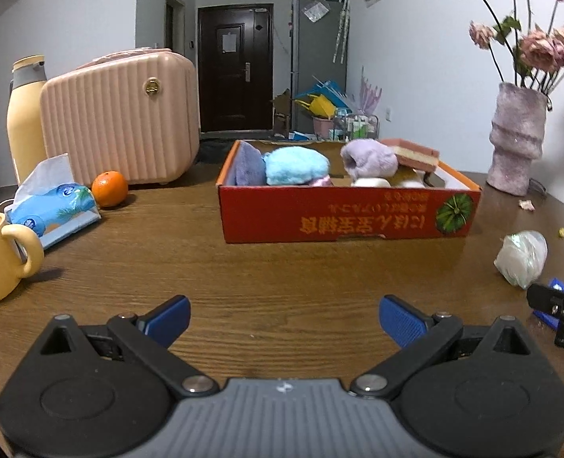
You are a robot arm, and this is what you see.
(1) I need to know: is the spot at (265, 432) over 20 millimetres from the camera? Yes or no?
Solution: yes
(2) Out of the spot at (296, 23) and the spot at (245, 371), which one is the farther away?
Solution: the spot at (296, 23)
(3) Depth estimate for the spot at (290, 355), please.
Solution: 203 millimetres
